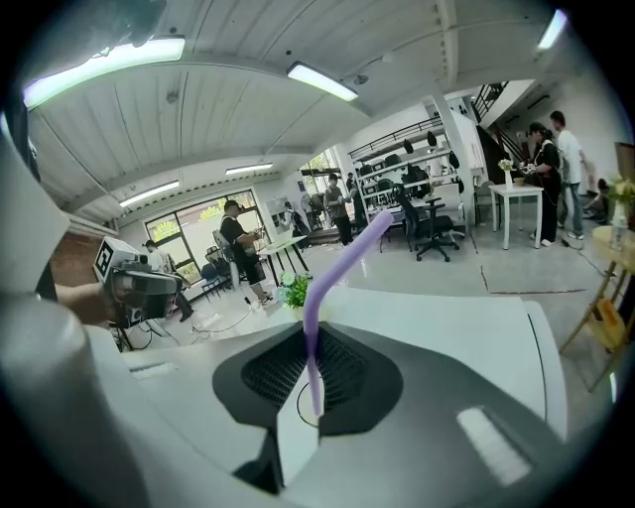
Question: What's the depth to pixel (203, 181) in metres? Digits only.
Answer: 3.37

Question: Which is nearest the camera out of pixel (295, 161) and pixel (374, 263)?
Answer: pixel (374, 263)

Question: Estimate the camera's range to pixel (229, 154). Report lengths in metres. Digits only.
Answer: 2.50

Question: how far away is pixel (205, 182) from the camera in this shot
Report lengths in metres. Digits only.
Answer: 3.49

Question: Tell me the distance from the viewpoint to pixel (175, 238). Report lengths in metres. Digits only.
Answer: 3.60

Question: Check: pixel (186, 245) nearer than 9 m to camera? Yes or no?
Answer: yes

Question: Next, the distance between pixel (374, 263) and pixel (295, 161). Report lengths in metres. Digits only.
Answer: 4.08

